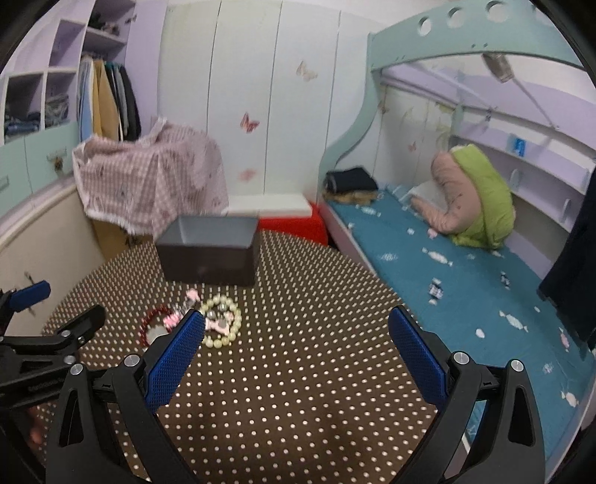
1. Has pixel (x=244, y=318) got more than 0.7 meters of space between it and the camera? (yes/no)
No.
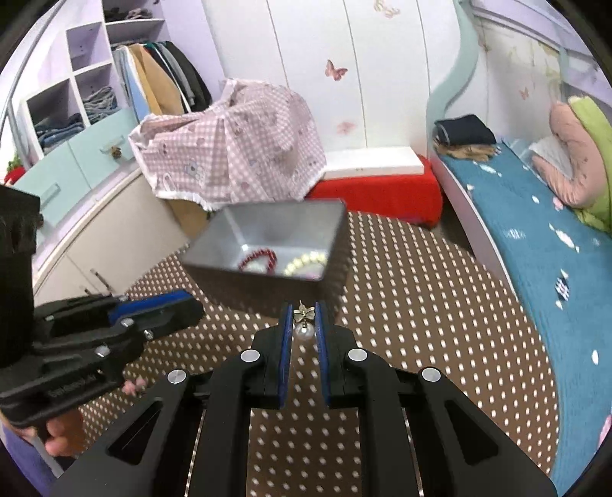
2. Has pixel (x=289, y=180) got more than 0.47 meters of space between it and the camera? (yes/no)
Yes.
